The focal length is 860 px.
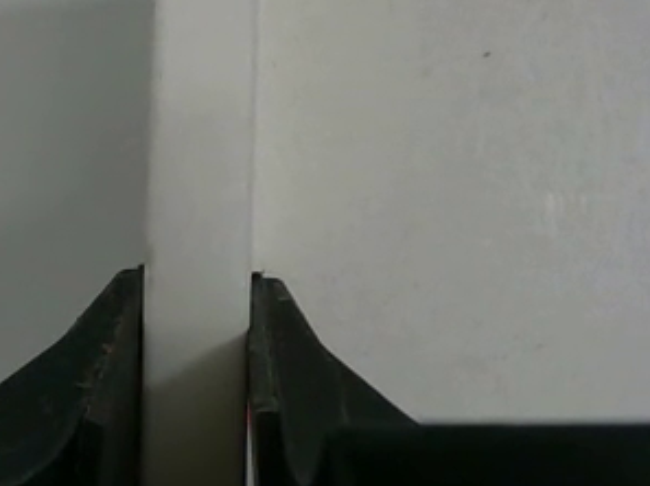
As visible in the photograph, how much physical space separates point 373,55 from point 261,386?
7.2 cm

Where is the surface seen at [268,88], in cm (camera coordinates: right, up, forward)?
(-1.0, 2.7, 14.6)

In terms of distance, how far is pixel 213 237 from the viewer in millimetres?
114

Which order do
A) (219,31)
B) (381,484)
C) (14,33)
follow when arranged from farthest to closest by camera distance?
(14,33) → (219,31) → (381,484)

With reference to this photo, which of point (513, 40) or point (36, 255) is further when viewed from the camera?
point (36, 255)

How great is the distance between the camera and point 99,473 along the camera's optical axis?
67mm

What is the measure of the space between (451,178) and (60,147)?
0.887ft

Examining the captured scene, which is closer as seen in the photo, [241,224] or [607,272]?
[241,224]

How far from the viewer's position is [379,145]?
0.15 metres

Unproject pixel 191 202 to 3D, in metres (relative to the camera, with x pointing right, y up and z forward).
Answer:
(-0.018, 0.005, 0.113)

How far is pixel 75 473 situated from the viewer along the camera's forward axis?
6.7 centimetres

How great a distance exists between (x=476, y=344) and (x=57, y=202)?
0.888ft

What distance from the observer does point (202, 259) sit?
11.4 centimetres

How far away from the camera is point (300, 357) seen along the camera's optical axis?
10.3cm

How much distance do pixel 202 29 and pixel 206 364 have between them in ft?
0.15

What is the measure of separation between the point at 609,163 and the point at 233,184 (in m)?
0.07

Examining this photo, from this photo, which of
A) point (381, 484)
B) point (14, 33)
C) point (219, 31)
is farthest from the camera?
point (14, 33)

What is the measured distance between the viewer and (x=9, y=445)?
3.02 inches

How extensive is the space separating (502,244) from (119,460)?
0.309 ft

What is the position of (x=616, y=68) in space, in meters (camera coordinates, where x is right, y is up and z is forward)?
(0.050, 0.030, 0.151)

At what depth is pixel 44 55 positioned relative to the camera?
37.6 centimetres

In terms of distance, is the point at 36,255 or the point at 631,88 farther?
the point at 36,255

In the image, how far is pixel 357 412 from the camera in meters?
0.09
